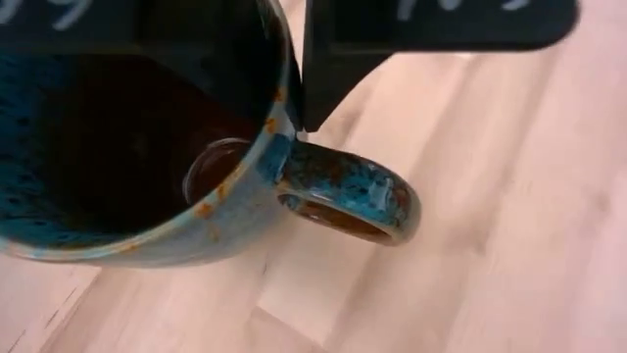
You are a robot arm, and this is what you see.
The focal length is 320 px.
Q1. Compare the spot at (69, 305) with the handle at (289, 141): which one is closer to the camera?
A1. the handle at (289, 141)

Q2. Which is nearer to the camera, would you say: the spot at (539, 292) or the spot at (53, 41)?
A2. the spot at (53, 41)

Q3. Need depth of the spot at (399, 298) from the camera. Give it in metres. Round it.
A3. 0.16 metres

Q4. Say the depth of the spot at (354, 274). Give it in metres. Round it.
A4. 0.16 metres

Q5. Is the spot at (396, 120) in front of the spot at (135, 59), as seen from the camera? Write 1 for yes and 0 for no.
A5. 0

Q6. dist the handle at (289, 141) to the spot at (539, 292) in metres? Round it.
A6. 0.14 metres

